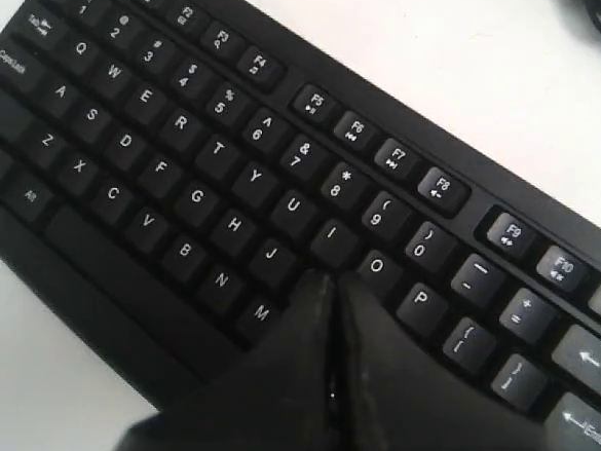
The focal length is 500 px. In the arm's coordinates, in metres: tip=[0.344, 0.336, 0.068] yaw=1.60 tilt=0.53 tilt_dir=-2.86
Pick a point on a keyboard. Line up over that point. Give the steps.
Keyboard: pixel (155, 153)
Where the gripper would land: (354, 316)
Gap right in the picture: about -0.079 m
Gap up in the picture: about 0.060 m
Picture right, in the arm's axes = (cos(yaw), sin(yaw)) = (cos(1.60), sin(1.60)) = (-0.029, 1.000)
Picture up, in the arm's axes = (-sin(yaw), cos(yaw)) = (-1.000, -0.029)
Move = gap right * picture right + gap up * picture up = -0.079 * (-0.029, 1.000) + 0.060 * (-1.000, -0.029) = (-0.058, -0.081) m
Goal = tip + move = (0.344, 0.336) + (-0.058, -0.081) = (0.286, 0.255) m
Length of the move = sqrt((-0.058)^2 + (-0.081)^2) = 0.100 m
Lined up to begin with (within 0.02 m)? 0.100 >= 0.02, so no
